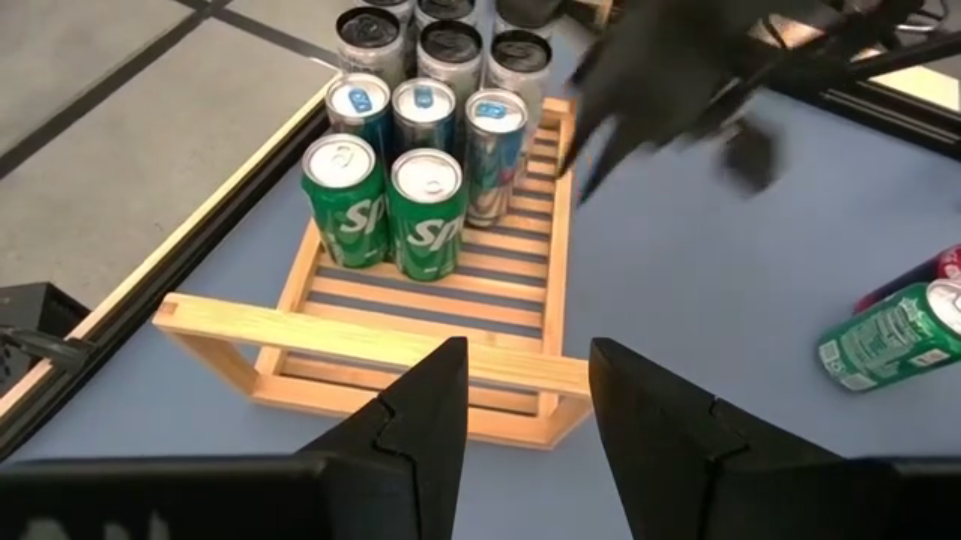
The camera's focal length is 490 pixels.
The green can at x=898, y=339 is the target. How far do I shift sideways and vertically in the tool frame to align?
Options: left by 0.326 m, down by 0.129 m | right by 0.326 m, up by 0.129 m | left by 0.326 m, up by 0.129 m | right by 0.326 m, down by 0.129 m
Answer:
right by 0.326 m, down by 0.129 m
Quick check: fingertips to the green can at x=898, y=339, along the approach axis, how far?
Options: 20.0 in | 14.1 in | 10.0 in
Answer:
10.0 in
